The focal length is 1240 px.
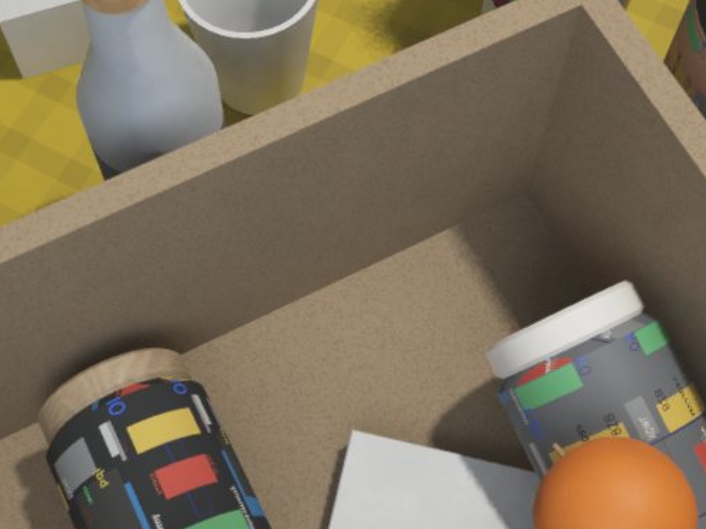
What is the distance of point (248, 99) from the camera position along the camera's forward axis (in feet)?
2.140

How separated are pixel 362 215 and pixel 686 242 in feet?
0.485

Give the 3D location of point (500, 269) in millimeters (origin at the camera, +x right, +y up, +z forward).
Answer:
(75, -2, 633)

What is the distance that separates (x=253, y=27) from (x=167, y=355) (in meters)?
0.215

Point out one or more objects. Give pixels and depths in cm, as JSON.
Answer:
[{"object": "jar", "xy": [621, 393], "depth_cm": 49.7}]

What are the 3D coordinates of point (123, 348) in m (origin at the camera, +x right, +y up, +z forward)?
(-0.106, -0.039, 0.572)

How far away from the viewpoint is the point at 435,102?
50.9cm

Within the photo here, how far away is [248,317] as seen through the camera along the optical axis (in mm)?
613

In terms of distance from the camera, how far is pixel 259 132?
1.551 ft

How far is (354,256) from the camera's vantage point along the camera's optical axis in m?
0.612

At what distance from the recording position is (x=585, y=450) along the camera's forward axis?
45.9 cm

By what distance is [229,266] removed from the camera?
21.67 inches

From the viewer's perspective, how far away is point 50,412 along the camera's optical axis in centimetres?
53.8
